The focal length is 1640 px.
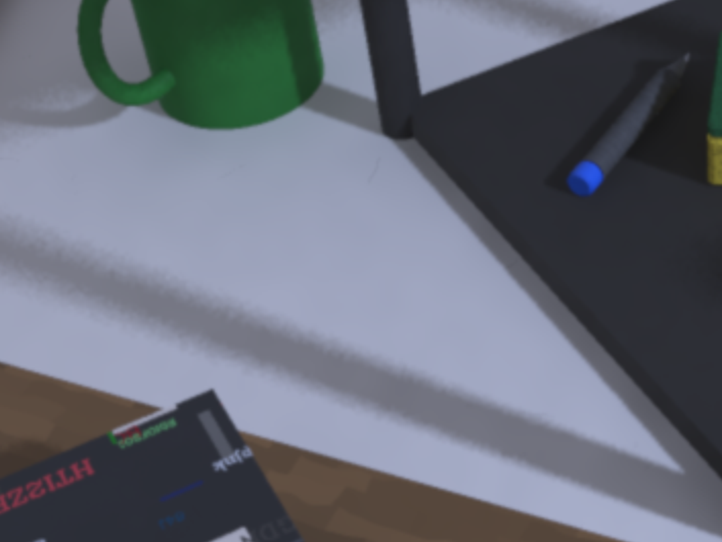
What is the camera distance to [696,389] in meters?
0.552

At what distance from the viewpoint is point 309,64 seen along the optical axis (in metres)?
0.735

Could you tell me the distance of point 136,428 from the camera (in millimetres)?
506

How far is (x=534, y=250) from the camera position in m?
0.620

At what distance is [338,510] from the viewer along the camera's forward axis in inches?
21.76

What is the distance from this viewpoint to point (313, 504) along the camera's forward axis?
557 millimetres

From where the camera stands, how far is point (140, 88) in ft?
2.340
